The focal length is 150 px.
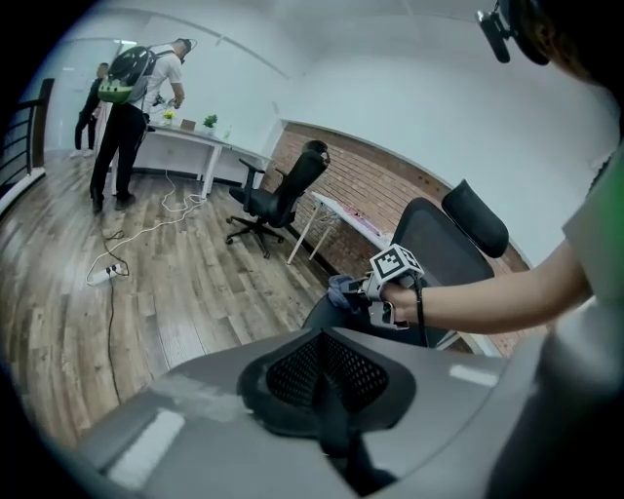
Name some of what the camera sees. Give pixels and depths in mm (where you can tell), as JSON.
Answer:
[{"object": "cloth", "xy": [337, 292], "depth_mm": 365}, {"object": "backpack", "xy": [128, 72]}]

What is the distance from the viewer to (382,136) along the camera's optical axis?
1.052 metres

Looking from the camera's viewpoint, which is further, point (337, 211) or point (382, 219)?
point (382, 219)

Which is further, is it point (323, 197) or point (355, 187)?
point (355, 187)

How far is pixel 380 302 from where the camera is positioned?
0.875ft

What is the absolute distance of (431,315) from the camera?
213 millimetres

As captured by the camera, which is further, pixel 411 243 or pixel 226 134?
pixel 226 134

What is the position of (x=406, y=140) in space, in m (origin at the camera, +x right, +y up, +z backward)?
(0.762, 1.003, -0.942)

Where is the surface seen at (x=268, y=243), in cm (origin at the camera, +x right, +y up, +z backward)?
(-52.7, 15.9, -155.0)

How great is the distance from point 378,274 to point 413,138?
55.08 inches

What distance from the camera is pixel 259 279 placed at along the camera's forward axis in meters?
1.112

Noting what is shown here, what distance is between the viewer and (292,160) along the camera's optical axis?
189.1 cm

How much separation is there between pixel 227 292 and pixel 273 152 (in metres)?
2.410

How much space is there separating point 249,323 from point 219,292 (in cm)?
27.9

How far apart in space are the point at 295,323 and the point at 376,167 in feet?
5.128

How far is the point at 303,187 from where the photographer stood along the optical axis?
1.130 metres

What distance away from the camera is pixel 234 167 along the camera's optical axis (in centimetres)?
208.3

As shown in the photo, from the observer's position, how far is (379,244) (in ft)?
2.643
